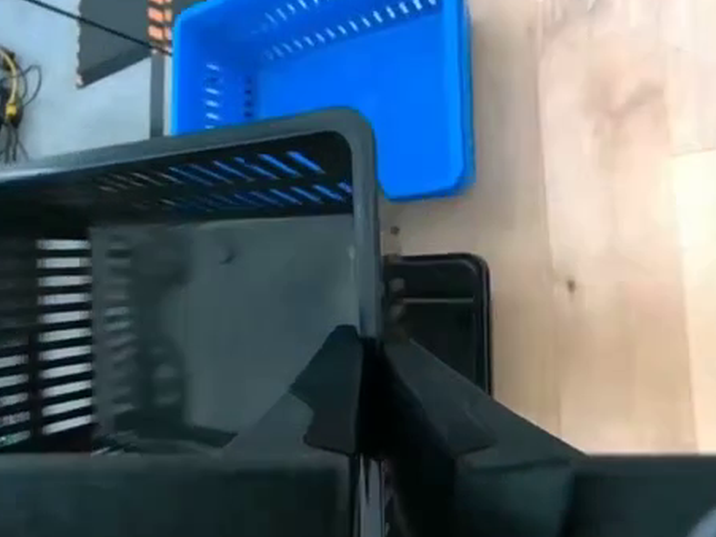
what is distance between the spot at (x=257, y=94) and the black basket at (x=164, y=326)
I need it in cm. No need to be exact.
17 cm
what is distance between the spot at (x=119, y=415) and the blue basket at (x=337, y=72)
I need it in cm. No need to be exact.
20 cm
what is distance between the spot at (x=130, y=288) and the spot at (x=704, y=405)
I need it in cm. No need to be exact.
21 cm
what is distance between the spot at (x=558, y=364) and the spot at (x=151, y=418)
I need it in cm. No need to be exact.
16 cm
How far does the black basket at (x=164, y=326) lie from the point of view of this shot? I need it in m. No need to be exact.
0.17 m
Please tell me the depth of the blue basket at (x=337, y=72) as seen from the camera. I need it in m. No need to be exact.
0.28 m
